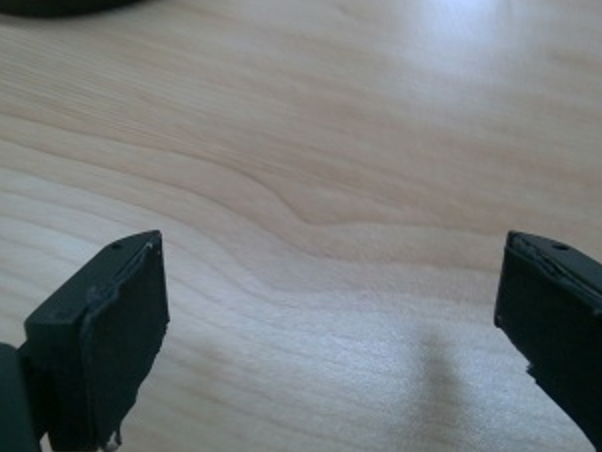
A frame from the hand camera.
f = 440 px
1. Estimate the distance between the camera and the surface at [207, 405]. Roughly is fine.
About 0.12 metres from the camera.
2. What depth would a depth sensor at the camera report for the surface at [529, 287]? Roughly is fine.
Approximately 0.09 metres.
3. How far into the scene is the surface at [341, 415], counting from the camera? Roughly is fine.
0.11 metres from the camera.
